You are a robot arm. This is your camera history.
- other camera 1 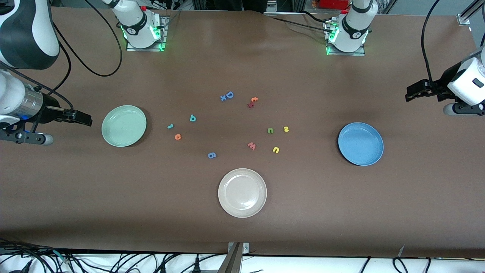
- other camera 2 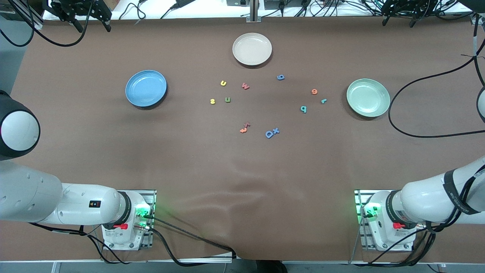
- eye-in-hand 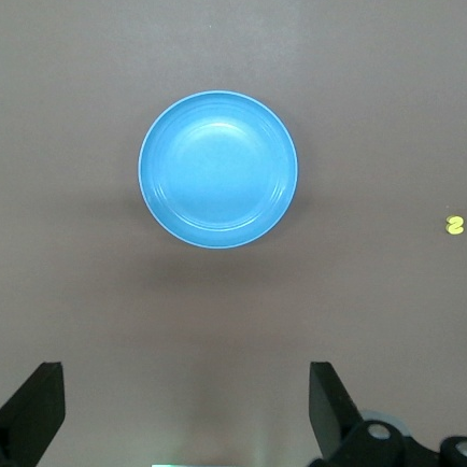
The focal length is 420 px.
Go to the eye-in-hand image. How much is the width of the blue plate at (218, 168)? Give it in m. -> Around 0.197 m across.
